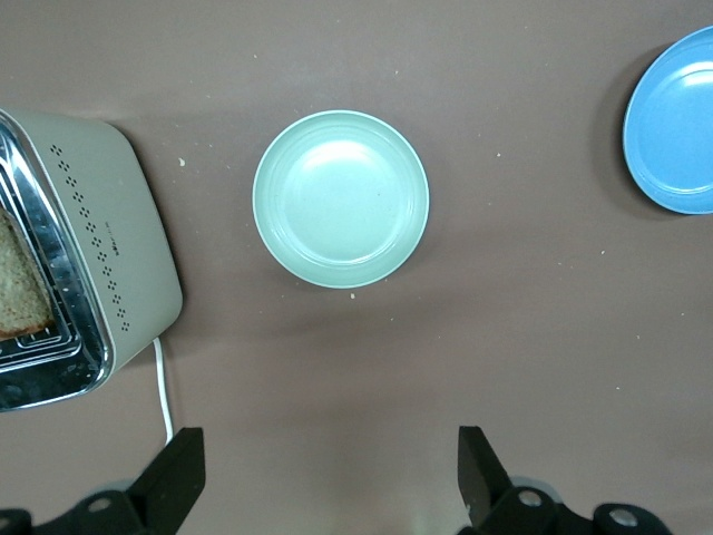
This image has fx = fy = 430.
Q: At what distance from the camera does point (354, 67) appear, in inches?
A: Roughly 18.6 inches from the viewpoint.
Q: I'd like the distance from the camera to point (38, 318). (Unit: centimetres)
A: 35.2 centimetres, roughly.
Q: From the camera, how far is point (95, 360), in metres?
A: I'd say 0.362 metres.
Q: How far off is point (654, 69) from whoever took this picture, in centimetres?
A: 45.7 centimetres.
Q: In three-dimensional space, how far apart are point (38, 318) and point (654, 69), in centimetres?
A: It's about 64.1 centimetres.
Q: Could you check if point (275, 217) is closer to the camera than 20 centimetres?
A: no
